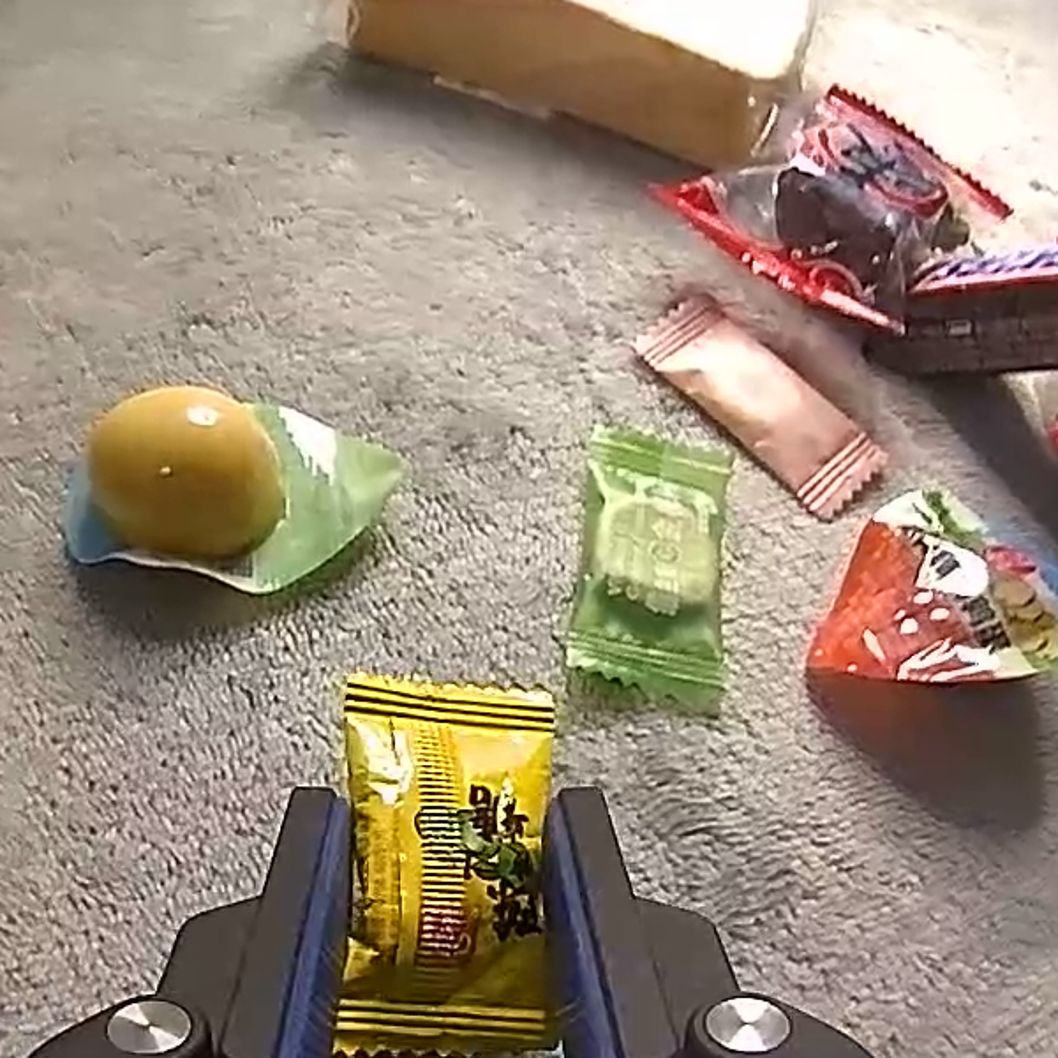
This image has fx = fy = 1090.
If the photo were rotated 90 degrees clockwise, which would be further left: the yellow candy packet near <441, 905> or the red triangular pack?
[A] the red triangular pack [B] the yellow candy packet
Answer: B
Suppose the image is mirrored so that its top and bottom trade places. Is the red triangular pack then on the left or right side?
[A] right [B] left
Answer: A
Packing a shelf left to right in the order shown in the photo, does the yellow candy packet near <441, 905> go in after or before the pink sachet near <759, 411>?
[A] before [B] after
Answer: A
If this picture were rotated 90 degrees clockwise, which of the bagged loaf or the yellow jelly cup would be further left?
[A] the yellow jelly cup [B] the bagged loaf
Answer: A
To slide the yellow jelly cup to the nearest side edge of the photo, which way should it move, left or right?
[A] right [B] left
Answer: B
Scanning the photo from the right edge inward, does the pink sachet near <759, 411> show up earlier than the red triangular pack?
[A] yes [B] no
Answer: B
